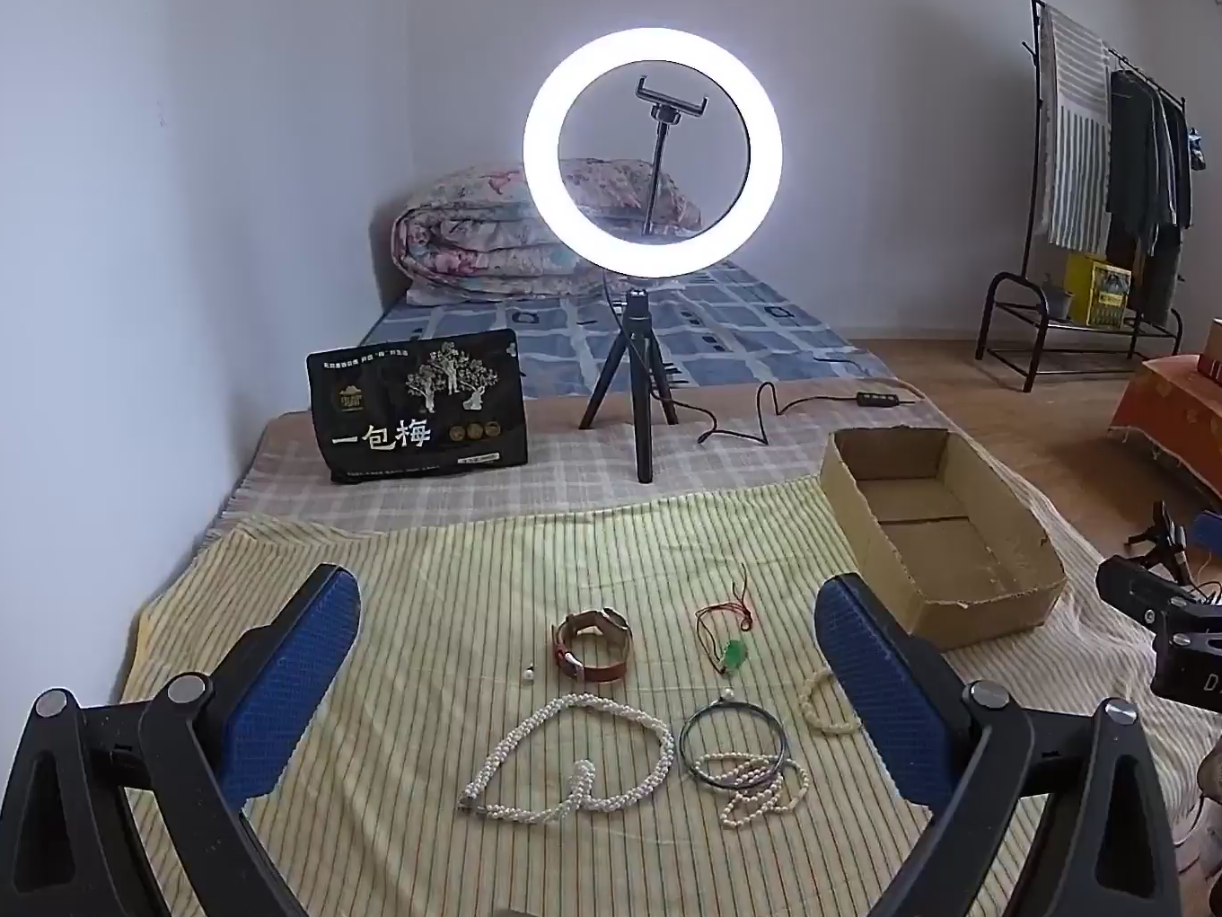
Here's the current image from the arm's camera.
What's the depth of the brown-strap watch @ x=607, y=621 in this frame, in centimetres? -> 38.6 cm.
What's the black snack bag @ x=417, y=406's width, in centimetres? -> 14.5 cm.
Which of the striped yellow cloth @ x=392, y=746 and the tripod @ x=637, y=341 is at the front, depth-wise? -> The striped yellow cloth.
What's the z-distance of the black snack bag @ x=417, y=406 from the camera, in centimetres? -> 57.7 cm.
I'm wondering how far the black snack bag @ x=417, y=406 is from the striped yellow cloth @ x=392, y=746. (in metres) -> 0.361 m.
